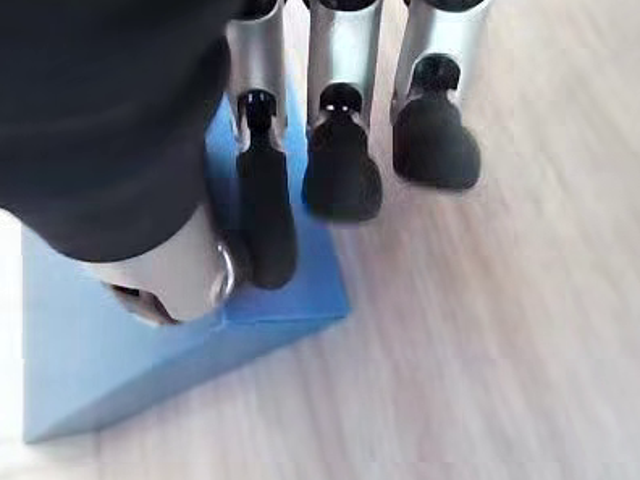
Does the camera see pixel (259, 141) from a shorter distance than pixel (262, 451)? Answer yes or no.
yes
Camera-to-pixel (191, 139) range? Report lengths in cm. Leave out the unit.
9.4
Where along the depth axis is pixel (438, 8), counting from the camera? Report lengths in cm. Leave out the unit.
12.5
So how far is pixel (259, 141) from pixel (191, 139)? Report lengths in cm. Leave out the unit.
5.7
How far is pixel (262, 451) away from pixel (162, 256)? Report lengths in cm. Leave out the unit.
16.2
Say how far pixel (438, 8) is from pixel (346, 10). Report lengths in cm. Leave out the unit.
2.1
How far off is pixel (162, 256) from whoever took this picture? Report lengths in cm. Leave out the unit.
12.3
